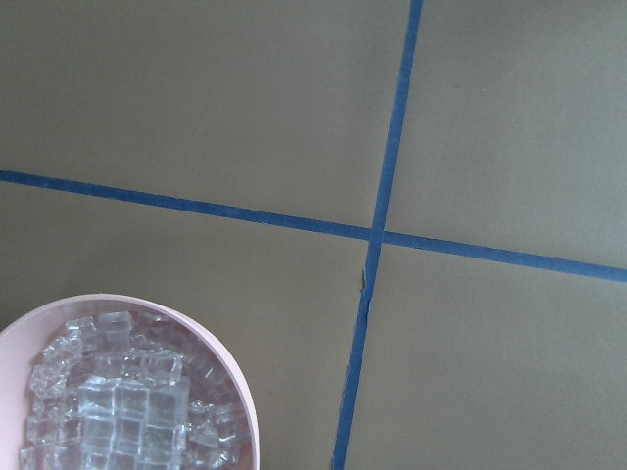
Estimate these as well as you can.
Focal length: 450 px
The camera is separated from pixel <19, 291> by 39 cm.
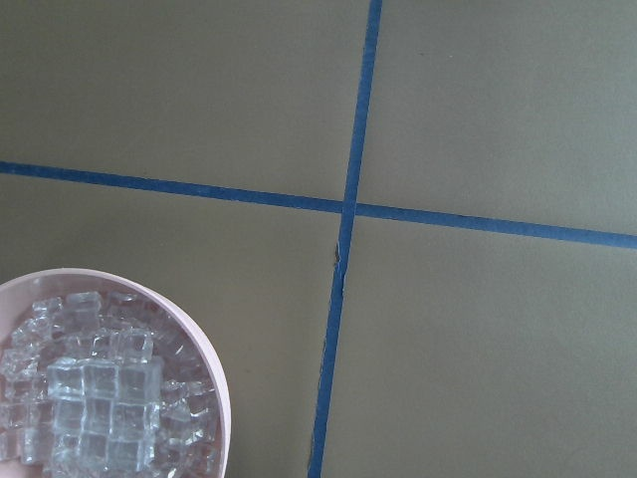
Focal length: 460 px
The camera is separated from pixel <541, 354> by 36 cm.
